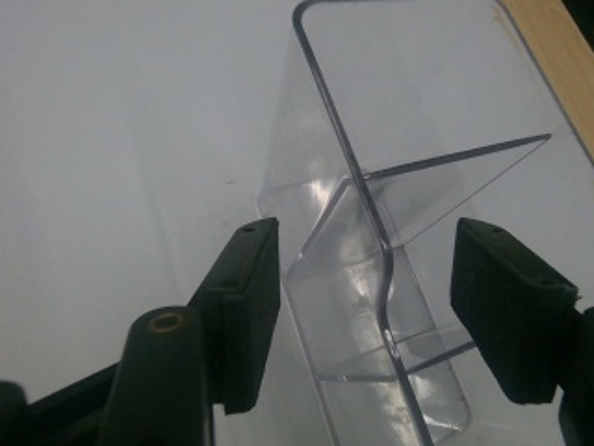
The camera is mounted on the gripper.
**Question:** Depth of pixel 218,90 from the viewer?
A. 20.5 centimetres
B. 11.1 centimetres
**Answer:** A

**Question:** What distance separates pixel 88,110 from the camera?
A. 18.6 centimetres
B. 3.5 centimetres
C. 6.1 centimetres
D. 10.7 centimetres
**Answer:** A

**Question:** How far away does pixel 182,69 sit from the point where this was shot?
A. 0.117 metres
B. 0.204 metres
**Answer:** B

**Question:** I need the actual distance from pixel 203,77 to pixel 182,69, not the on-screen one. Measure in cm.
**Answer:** 1.0 centimetres

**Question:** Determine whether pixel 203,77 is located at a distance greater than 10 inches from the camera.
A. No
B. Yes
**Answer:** A

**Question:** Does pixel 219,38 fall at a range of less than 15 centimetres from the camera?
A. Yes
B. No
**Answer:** B

